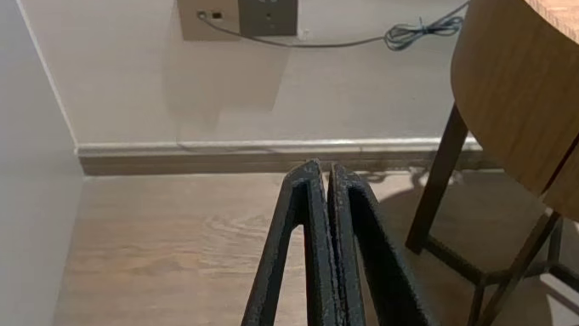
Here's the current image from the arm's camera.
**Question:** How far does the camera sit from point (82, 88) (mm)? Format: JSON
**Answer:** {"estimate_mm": 902}

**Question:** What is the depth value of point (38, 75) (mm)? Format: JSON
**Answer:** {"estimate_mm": 843}

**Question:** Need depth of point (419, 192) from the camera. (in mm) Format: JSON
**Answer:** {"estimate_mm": 1039}

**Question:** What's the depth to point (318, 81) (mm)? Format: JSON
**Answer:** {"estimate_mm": 915}

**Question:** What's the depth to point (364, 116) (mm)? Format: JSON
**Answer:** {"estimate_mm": 986}

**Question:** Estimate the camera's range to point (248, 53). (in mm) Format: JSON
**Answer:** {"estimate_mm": 864}

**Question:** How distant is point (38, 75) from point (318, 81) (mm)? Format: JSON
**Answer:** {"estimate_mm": 437}

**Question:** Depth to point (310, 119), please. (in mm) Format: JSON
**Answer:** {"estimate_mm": 988}

